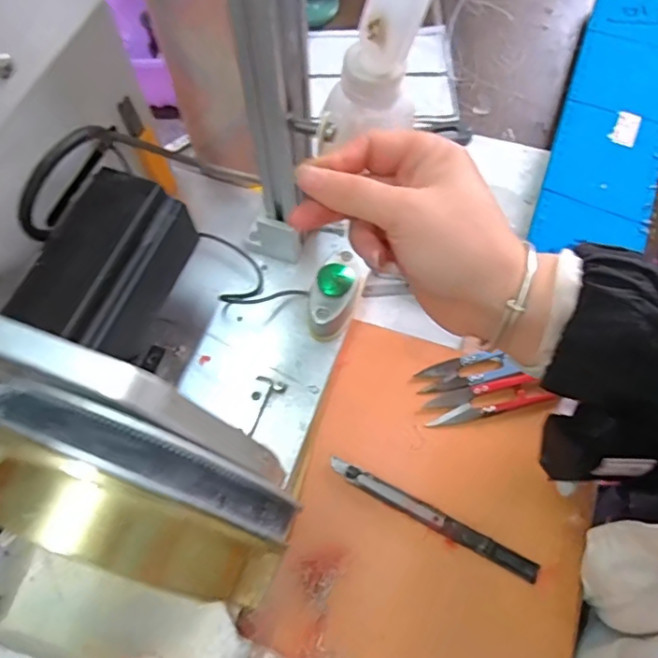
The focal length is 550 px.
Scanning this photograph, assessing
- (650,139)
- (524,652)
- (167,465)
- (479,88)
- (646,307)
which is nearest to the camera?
(167,465)

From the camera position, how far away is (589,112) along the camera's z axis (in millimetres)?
445

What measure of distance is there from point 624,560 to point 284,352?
0.23 m

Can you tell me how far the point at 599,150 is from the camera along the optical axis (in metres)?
0.43

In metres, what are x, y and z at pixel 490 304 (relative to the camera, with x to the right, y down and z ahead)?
(0.078, -0.012, 0.263)

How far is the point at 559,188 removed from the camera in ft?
1.35

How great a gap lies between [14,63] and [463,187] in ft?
0.65

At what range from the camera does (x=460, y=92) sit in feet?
1.56

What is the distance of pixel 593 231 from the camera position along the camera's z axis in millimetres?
398

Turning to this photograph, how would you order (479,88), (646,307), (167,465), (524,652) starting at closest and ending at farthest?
(167,465) → (646,307) → (524,652) → (479,88)

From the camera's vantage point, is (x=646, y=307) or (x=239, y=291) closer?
(x=646, y=307)

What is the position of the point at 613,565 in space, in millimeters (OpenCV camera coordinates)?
(151, 125, 289)

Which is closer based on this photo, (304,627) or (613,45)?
(304,627)

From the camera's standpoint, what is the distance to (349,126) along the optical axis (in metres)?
0.36

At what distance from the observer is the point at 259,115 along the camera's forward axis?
10.85 inches

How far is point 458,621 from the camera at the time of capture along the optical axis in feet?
1.04

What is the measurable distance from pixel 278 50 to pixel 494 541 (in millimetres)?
294

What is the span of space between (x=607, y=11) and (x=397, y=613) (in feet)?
1.72

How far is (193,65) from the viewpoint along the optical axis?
321 mm

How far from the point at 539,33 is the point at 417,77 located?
5.14 inches

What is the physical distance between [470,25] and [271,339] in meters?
0.35

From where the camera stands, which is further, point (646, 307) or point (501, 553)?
point (501, 553)

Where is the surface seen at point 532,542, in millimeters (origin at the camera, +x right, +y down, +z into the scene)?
(123, 129, 331)
